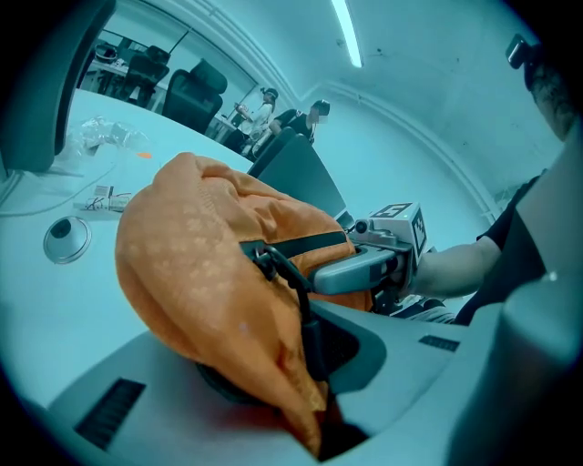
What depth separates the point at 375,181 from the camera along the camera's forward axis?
1858mm

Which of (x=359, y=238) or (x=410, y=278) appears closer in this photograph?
(x=410, y=278)

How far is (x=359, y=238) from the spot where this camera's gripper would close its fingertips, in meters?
0.13

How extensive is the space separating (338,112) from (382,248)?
3035 mm

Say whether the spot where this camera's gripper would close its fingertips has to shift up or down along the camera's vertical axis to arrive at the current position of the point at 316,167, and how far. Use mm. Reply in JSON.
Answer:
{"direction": "up", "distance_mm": 251}

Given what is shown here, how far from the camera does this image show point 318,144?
7.128 ft

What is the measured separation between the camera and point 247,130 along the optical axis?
161.6cm

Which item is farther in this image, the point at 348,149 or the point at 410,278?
the point at 348,149

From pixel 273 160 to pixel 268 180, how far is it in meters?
0.05

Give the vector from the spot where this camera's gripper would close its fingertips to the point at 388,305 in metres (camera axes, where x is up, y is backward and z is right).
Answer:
(-0.050, -0.047, 0.129)

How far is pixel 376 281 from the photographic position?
0.12m

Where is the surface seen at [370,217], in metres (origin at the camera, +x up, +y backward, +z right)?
(0.022, -0.184, 0.115)

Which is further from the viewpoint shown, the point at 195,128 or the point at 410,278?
the point at 195,128

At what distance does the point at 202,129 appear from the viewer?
83.4 cm

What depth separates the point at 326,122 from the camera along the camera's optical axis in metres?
2.10

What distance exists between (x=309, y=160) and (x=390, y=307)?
0.37m

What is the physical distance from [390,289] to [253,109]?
2.26 m

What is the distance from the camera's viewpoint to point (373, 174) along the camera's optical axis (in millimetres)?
1867

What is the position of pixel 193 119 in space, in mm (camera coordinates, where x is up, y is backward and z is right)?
(832, -707, -717)

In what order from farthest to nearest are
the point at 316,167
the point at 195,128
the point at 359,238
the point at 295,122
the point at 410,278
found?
the point at 295,122
the point at 195,128
the point at 316,167
the point at 359,238
the point at 410,278

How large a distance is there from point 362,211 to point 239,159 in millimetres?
1859

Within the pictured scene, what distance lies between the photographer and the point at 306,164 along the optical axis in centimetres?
35.4

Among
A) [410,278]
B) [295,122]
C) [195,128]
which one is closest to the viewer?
[410,278]

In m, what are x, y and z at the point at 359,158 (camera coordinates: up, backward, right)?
(1.197, -1.933, 1.098)

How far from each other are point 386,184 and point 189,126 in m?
2.46

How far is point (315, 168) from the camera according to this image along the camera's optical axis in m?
0.39

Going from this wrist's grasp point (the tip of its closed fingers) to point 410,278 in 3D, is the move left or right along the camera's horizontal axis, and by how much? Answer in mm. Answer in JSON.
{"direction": "right", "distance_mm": 140}
